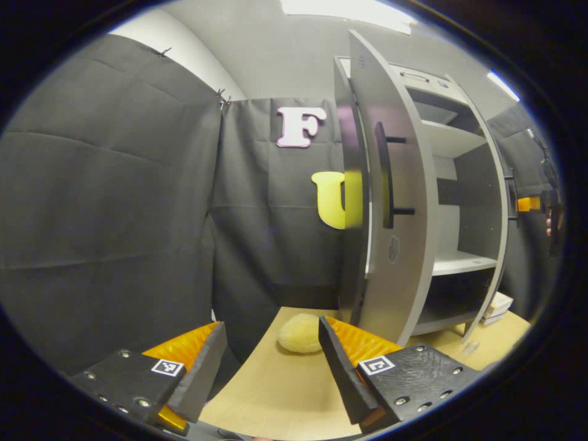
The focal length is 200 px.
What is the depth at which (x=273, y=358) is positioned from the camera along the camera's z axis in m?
0.466

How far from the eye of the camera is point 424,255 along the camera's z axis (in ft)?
0.548

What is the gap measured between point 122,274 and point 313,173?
0.969m

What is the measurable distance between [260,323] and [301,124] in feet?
4.271

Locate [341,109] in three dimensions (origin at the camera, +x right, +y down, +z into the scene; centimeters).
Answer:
(18.7, -45.9, 59.7)

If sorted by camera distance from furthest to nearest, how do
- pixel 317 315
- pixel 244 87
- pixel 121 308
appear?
pixel 244 87 → pixel 317 315 → pixel 121 308

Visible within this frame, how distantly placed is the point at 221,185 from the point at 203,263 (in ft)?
1.505

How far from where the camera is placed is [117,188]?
0.438 metres

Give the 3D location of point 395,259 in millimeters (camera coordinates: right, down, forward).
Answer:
(150, 62, 253)

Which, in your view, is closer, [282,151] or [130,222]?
[130,222]

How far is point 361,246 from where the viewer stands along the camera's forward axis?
0.427 m

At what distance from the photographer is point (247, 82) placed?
2.140 metres

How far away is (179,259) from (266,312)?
556 millimetres

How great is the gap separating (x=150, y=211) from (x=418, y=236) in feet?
2.536

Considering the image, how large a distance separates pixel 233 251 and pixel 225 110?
1.015m

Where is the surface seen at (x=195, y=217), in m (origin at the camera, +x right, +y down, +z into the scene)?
(-0.450, -0.016, 0.813)

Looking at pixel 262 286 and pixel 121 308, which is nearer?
pixel 121 308

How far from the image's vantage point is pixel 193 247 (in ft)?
2.572

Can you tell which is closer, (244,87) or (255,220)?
(255,220)

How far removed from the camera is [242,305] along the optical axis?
0.917m

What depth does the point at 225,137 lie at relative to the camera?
3.266 feet

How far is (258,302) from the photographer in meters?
0.925

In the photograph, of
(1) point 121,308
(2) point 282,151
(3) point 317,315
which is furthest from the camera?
(2) point 282,151
